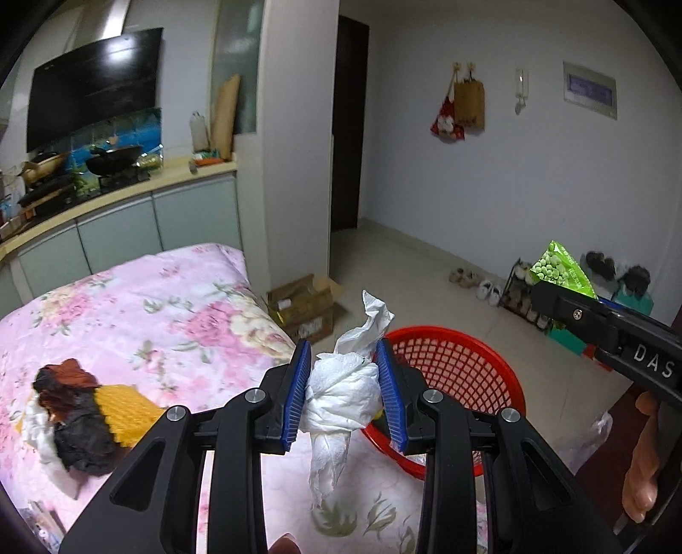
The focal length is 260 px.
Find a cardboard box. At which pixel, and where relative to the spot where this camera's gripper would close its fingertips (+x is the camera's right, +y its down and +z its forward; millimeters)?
(305, 305), offset (-145, 58, 945)

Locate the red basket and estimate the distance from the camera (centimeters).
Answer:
(477, 366), 30.9 centimeters

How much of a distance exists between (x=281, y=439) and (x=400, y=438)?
0.110 feet

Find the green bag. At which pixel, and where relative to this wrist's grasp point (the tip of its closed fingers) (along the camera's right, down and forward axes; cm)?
[559, 268], offset (13.5, -4.4, -1.0)

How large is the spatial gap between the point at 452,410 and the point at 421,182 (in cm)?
208.9

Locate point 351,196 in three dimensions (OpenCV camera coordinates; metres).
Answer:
(0.104, -0.799, 2.349)

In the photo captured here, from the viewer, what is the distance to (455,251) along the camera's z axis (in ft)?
6.193

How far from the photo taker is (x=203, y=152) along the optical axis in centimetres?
121.0

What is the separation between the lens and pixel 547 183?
45.53 inches

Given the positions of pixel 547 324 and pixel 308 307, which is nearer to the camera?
pixel 308 307

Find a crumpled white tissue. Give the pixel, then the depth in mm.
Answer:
(341, 393), 96 mm

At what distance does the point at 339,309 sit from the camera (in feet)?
4.677

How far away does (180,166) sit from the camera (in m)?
1.091

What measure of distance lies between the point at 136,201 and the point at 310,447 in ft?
3.518

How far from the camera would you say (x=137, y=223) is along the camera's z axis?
80.0 centimetres

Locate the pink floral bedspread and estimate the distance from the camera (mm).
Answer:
(170, 307), 305 mm

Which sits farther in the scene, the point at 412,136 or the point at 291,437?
the point at 412,136

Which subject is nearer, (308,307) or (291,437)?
(291,437)

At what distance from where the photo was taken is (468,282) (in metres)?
1.625

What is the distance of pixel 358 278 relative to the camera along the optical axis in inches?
67.46

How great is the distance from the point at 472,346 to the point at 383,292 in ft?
4.192

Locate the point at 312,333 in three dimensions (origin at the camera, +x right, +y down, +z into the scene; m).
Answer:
(-0.125, 0.225, 1.153)
